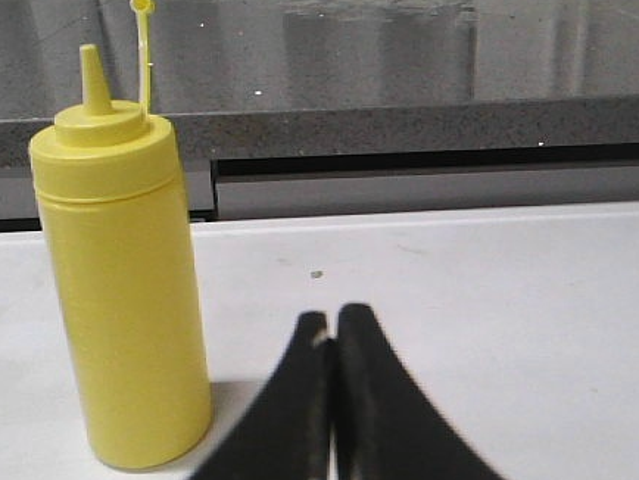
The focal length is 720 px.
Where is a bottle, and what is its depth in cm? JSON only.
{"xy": [121, 277], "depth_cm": 31.2}
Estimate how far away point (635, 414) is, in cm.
37.9
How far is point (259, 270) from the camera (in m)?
0.533
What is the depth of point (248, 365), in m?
0.430
